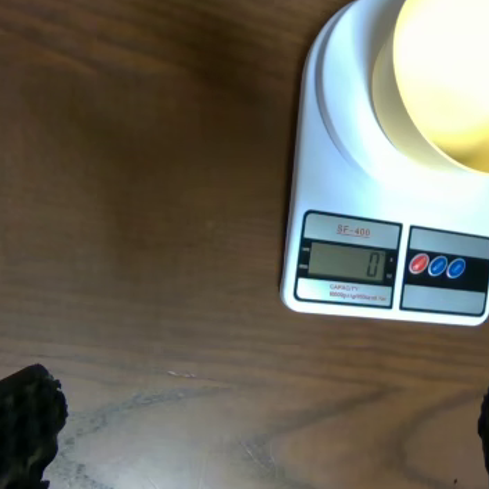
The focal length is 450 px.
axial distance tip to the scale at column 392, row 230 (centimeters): 19.2
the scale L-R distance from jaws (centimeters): right by 7.4
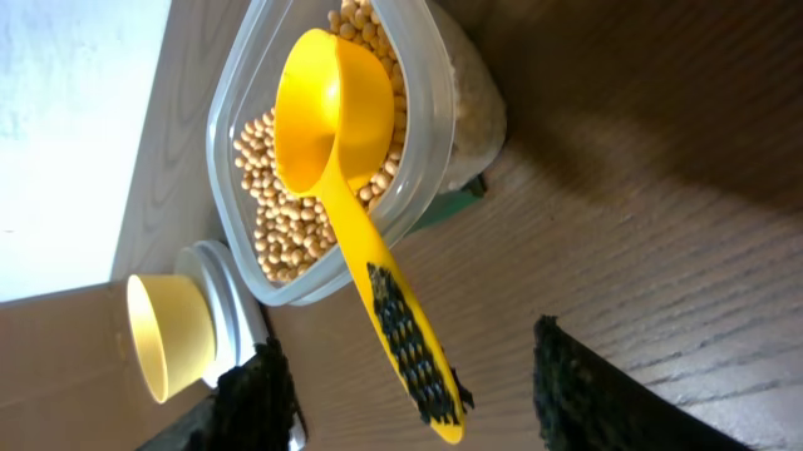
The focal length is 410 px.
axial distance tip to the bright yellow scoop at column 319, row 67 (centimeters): 10.9
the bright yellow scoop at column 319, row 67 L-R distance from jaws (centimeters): left by 3.3
